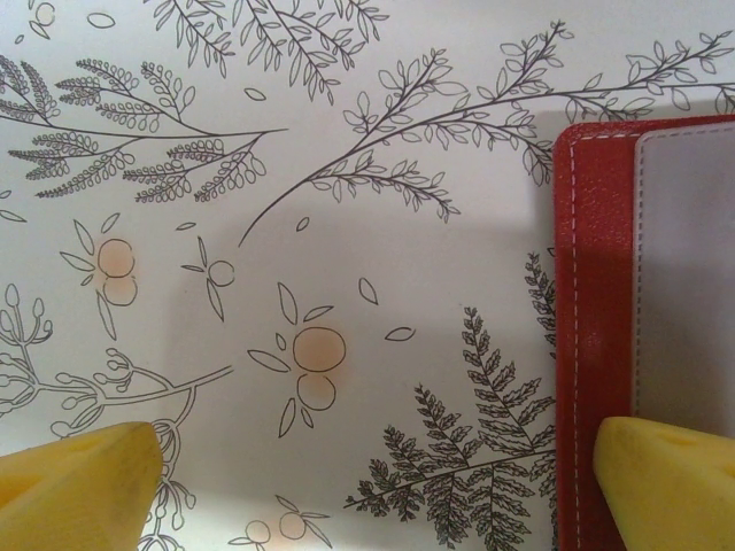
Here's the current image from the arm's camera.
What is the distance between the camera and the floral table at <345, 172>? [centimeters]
10.4 centimeters
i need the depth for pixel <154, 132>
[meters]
0.112 meters
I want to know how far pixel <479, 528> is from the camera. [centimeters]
10.0 centimeters
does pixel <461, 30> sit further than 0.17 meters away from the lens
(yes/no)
no
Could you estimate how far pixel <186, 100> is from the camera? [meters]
0.111 meters
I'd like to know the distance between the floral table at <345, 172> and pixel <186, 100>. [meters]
0.045 meters
